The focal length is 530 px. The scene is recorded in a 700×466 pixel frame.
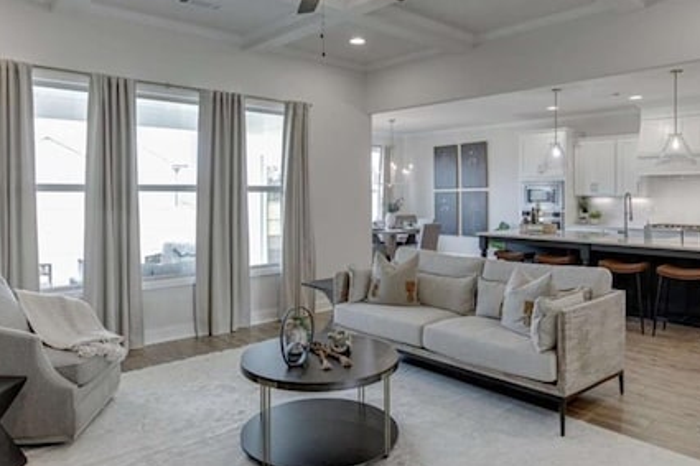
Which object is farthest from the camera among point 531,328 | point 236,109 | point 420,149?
point 420,149

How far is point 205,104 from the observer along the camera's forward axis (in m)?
5.52

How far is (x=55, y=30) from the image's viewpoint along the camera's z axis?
182 inches

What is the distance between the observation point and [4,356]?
3.07m

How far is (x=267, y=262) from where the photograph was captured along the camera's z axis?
6370 millimetres

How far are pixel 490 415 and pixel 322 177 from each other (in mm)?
3823

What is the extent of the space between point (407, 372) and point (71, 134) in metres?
3.70

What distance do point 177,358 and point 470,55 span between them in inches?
170

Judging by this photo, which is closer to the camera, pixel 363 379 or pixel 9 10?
pixel 363 379

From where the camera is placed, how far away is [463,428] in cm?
335

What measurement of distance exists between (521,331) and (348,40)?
3.59 meters

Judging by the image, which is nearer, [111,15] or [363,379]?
[363,379]

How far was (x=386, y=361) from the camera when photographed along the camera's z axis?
3121 mm

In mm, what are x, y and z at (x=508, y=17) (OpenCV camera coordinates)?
(1520, -2079, 4963)

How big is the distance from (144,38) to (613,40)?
4.41 metres

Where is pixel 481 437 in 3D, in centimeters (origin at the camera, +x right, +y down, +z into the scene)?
(78, 119, 324)

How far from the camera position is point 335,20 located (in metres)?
4.72

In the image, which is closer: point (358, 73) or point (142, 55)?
point (142, 55)

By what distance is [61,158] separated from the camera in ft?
15.9

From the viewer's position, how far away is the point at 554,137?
8942mm

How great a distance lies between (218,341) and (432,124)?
6.35 meters

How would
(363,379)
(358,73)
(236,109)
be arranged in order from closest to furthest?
(363,379) < (236,109) < (358,73)

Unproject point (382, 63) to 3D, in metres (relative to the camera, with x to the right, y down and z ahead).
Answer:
(0.42, -2.18, 6.66)
